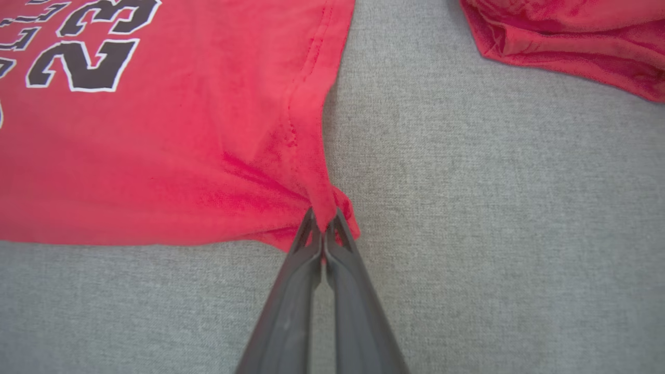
i need the depth for the spot at pixel (174, 16)
(Unit: metres)
It's roughly 0.16 m from the lens.
Please report the distance between the lens and the spot at pixel (146, 322). (Unit: metres)
Depth: 0.11 m.
Which one is closer to the lens, the spot at pixel (389, 274) or the spot at pixel (122, 104), in this image?
I'd say the spot at pixel (389, 274).
How far off is the spot at pixel (146, 322) from the spot at pixel (160, 147)? (Unit: metres)
Somewhere around 0.08 m.
How far away from the viewer does the spot at pixel (224, 117) sit? (Unit: metres)
0.13 m.
